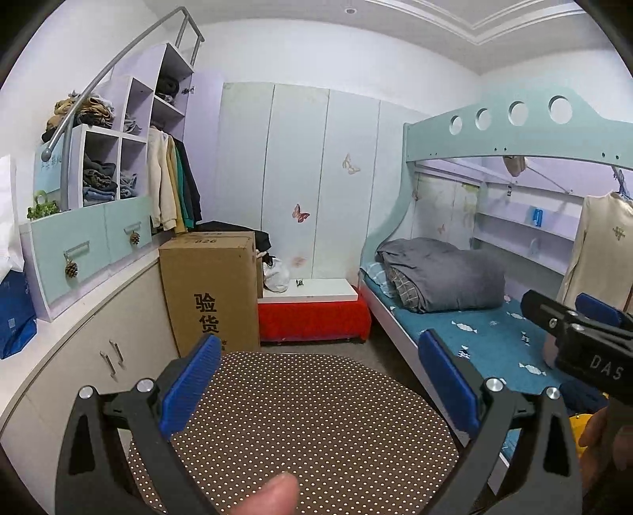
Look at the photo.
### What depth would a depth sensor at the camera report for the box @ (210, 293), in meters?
1.06 m

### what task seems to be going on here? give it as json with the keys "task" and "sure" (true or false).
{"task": "possibly tidying or handling clothes in a bedroom", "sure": false}

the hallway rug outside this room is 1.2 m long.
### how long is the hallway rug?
1.2 m long

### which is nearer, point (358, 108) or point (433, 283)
Point (433, 283)

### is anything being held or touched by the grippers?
no, nothing seems to be between the gripper fingers.

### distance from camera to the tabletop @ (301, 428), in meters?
0.36 m

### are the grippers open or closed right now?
both grippers look open, with a gap between their blue-padded fingers.

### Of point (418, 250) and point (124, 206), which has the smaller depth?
Point (124, 206)

